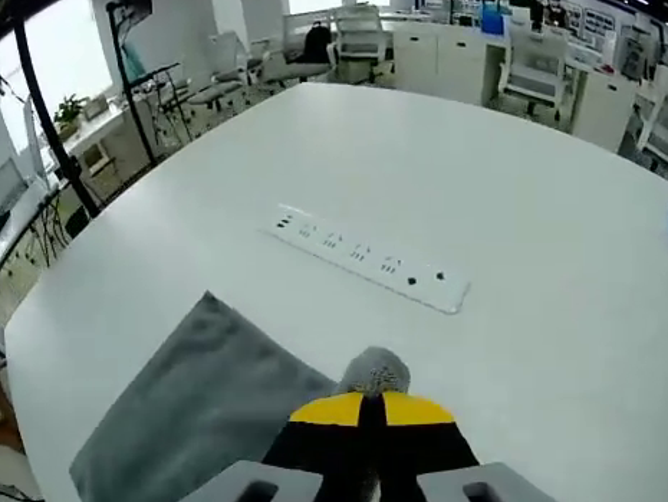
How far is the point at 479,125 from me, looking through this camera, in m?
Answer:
Roughly 0.589m.
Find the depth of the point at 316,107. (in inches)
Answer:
Its depth is about 29.7in.
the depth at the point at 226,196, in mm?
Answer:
Estimated at 509mm.
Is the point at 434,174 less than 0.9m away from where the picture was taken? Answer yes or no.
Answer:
yes
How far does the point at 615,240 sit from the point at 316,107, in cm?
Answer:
Just about 74.7cm.
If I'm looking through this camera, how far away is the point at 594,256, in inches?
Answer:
Somewhere near 12.2in.
